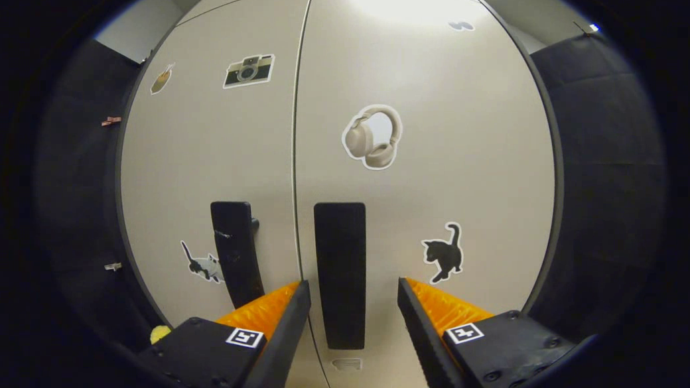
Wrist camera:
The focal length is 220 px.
| pixel column 410, row 196 depth estimate (inches) | 6.0 |
| pixel column 276, row 105 depth estimate (inches) | 6.0 |
| pixel column 486, row 57 depth estimate (inches) | 5.5 |
| pixel column 341, row 316 depth estimate (inches) | 6.1 |
| pixel column 483, row 163 depth estimate (inches) | 5.9 |
